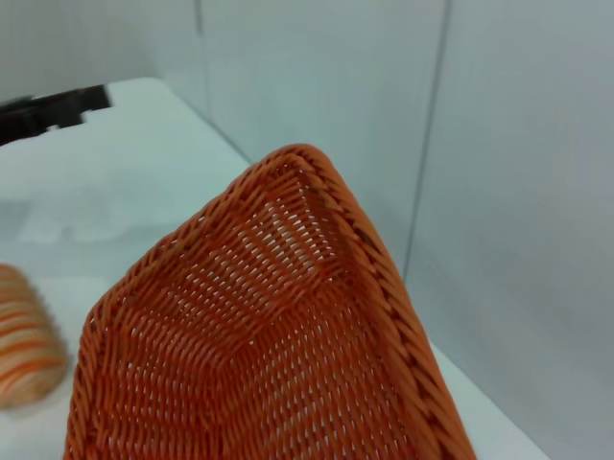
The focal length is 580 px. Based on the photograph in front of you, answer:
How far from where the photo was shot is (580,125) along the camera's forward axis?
0.980ft

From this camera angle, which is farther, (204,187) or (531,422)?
(204,187)

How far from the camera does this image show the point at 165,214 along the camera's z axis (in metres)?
0.630

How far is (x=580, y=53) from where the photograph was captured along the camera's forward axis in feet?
0.932

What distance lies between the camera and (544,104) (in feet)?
1.027

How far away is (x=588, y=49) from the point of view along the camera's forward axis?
0.919 feet

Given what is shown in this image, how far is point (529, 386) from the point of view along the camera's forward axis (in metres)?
0.409

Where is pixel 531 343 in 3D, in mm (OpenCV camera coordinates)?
(145, 75, 391)

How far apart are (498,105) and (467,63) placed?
0.105ft

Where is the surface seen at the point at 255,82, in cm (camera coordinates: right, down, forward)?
(-6.0, -15.5, 60.8)

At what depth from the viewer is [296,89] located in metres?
0.539

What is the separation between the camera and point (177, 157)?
0.724m

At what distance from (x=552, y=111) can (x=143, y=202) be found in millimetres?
460

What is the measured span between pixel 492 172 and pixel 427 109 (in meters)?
0.065

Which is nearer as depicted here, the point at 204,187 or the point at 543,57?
the point at 543,57

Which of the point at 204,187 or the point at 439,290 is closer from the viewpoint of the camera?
the point at 439,290

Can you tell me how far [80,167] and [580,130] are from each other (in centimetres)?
57.4

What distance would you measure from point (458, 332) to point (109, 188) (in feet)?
1.387

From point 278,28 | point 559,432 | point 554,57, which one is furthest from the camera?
point 278,28

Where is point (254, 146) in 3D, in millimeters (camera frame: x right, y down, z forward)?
(-68, -99, 671)

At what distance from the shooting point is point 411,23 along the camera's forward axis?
377mm

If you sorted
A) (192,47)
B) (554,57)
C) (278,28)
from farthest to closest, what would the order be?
1. (192,47)
2. (278,28)
3. (554,57)

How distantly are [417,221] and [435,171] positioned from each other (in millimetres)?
53
